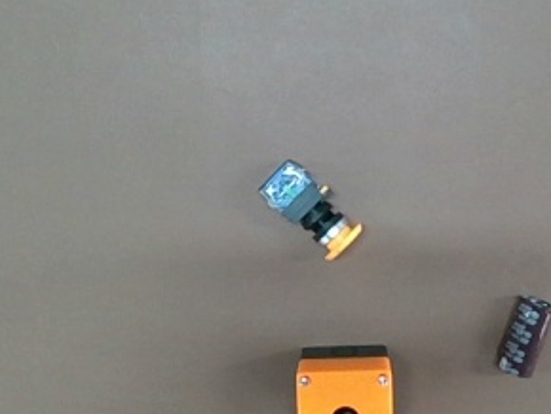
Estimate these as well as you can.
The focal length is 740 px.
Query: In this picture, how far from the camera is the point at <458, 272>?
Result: 59 cm
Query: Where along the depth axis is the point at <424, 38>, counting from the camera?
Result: 56 cm
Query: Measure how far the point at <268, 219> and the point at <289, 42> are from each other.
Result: 14 cm
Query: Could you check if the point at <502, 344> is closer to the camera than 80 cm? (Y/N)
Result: Y
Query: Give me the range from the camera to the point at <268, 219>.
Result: 60 cm
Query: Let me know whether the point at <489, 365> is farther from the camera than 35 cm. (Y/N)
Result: Y
